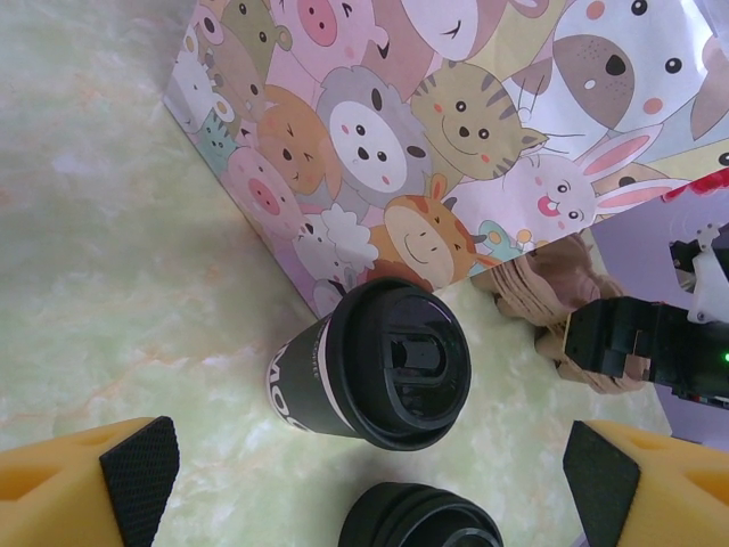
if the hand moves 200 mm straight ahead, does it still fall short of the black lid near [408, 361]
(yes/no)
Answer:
No.
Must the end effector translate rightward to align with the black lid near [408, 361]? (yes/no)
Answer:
Yes.
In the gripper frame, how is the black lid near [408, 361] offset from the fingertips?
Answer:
Right 18 mm / down 67 mm / forward 96 mm.
